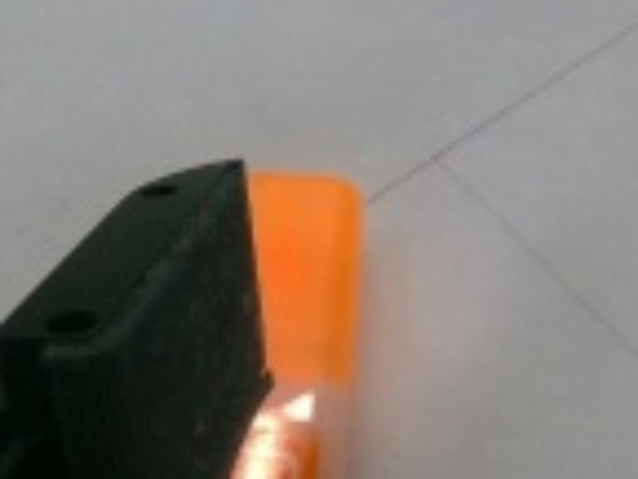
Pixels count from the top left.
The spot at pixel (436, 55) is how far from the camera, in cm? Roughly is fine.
19 cm

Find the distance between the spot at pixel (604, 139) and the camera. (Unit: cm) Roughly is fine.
18 cm

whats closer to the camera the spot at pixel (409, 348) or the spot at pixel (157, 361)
The spot at pixel (157, 361)

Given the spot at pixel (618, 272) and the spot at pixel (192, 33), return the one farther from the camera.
The spot at pixel (192, 33)

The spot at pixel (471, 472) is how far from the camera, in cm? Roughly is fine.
15 cm

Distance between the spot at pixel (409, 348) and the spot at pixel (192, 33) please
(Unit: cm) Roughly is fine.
8 cm

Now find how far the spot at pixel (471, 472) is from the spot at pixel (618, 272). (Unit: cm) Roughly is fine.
5 cm

